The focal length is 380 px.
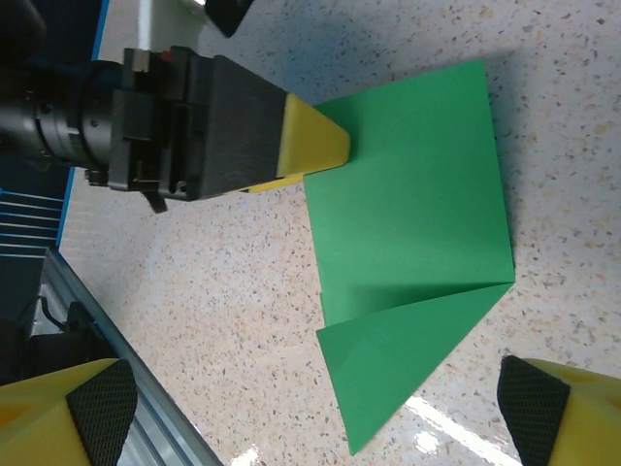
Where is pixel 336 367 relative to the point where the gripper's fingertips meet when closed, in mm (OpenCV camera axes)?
(11, 35, 108)

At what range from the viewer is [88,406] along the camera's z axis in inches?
3.01

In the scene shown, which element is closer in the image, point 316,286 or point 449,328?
point 449,328

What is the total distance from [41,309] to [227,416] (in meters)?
0.58

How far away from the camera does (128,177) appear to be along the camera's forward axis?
0.16 m

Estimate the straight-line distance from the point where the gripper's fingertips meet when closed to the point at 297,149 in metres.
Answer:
0.10

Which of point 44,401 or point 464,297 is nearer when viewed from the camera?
point 44,401

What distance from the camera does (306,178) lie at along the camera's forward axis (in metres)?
0.21

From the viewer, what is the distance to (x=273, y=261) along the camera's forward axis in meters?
0.28

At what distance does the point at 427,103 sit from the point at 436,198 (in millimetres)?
46

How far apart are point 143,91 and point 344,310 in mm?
143

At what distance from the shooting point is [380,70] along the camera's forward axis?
22.7 centimetres

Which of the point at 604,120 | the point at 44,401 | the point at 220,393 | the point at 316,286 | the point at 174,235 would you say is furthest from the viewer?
the point at 174,235

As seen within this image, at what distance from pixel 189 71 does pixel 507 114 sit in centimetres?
14.6

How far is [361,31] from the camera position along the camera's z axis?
0.24 meters

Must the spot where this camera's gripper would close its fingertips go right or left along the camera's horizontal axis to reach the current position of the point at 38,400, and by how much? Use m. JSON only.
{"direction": "left", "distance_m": 0.052}

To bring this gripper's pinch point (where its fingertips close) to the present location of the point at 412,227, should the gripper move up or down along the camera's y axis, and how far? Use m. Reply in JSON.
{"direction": "up", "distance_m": 0.039}

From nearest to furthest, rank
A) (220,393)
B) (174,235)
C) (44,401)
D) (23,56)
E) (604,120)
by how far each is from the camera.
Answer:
(44,401), (604,120), (23,56), (220,393), (174,235)

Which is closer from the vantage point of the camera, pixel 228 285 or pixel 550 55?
pixel 550 55

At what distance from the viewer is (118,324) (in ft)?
1.47

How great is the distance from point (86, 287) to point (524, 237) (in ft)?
1.83

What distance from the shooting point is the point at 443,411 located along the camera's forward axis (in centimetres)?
18.2

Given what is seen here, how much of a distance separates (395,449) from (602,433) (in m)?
0.16

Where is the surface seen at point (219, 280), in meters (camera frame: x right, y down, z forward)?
(-0.077, 0.036, 0.317)

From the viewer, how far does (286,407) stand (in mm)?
252

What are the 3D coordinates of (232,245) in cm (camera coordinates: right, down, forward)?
(-6.5, 0.7, 31.0)

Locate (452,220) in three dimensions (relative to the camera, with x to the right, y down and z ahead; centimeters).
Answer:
(6.6, -0.8, 17.7)
